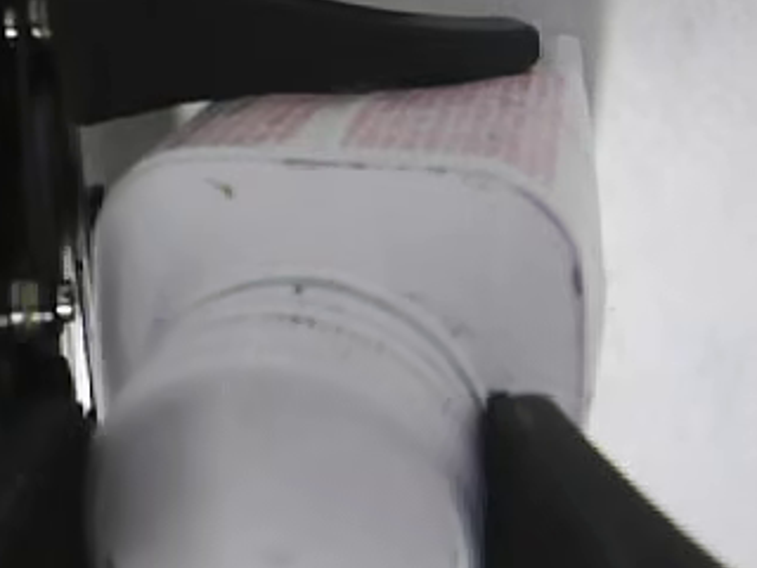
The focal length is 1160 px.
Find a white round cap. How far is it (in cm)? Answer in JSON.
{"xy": [287, 521], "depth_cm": 10.8}
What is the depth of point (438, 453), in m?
0.106
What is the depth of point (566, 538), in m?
0.091
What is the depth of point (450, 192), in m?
0.124
